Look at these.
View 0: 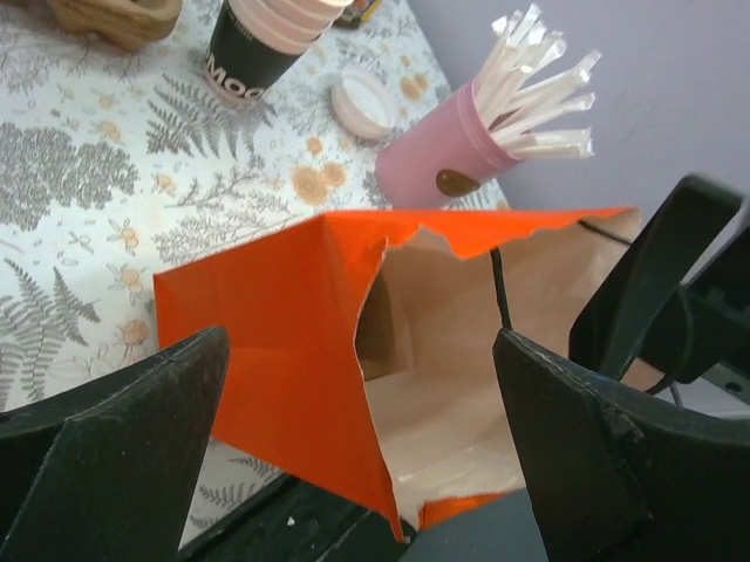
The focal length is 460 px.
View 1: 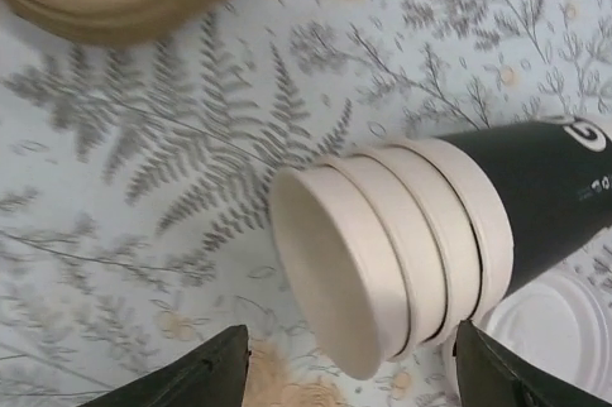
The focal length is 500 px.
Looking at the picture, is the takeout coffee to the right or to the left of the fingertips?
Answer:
right
